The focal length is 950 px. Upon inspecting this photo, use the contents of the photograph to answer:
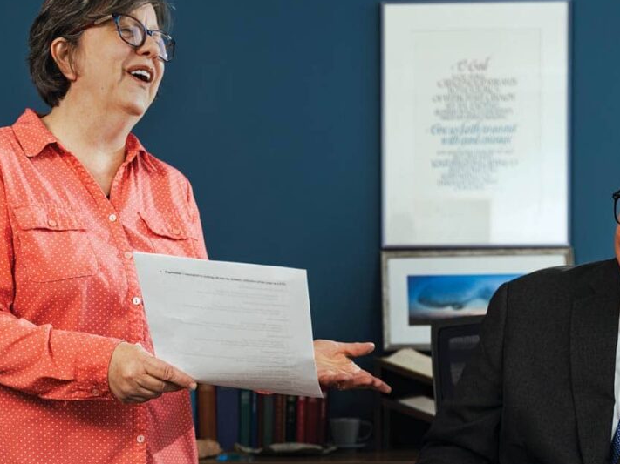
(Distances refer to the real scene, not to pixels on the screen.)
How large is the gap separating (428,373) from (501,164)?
92cm

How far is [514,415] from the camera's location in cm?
189

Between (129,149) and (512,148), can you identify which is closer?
(129,149)

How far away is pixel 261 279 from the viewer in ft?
5.23

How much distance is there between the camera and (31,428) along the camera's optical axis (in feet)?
6.53

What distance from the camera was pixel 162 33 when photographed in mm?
2266

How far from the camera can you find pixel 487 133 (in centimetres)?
372

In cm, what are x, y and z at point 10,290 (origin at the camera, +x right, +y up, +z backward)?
(-60, -12, -194)

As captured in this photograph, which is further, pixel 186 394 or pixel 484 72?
pixel 484 72

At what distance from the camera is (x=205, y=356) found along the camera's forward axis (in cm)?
173

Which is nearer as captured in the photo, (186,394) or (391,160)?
(186,394)

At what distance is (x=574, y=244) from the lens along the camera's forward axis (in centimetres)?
374

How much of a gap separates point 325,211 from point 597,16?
131 cm

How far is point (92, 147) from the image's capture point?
217 cm

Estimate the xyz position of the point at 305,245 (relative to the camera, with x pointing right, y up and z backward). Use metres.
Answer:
(-0.02, -0.05, -3.79)

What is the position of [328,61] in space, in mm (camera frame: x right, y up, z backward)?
(72, 670, -3738)

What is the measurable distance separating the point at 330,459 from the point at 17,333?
5.91 ft

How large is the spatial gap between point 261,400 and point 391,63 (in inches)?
54.4

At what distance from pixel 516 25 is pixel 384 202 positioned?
86cm

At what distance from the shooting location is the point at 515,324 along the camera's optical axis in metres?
1.96

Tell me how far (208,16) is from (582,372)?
2384mm
